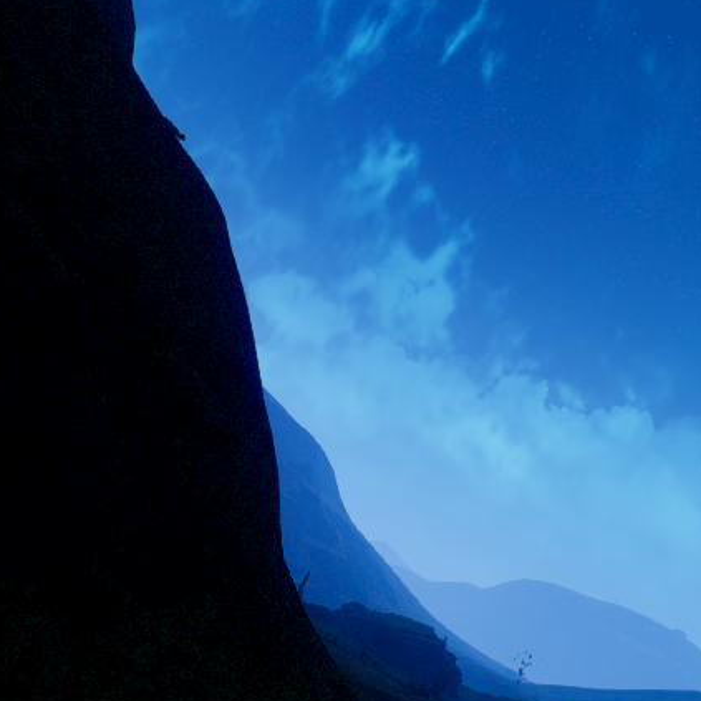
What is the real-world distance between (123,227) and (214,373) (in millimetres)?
4612

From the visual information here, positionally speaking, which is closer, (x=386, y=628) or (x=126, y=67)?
(x=126, y=67)

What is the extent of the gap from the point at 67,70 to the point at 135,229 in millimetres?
4124

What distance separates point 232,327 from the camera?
52.9 feet

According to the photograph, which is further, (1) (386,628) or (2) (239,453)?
(1) (386,628)

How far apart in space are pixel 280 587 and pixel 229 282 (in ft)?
29.2

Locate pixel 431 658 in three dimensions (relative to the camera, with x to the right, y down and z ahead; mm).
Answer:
(8302, 32882, 61649)

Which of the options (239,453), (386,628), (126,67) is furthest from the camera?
(386,628)

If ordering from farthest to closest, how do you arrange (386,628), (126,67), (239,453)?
(386,628), (126,67), (239,453)

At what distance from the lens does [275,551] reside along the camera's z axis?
13664 mm

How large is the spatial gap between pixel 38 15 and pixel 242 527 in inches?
479

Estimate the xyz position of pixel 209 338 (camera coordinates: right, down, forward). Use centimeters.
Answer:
(-410, -37, 1494)

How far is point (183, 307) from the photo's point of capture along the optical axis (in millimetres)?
14288

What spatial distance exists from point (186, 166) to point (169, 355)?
24.5 ft

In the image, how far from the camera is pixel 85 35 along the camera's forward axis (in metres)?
12.1

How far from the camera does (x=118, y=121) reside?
1394cm

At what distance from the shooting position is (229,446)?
41.2 feet

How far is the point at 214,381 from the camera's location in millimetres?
13755

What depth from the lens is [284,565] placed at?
14155 millimetres

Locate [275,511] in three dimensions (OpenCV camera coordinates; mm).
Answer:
(-2061, 4199, 14416)

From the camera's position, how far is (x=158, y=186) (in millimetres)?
14955

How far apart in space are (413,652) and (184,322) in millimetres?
57440
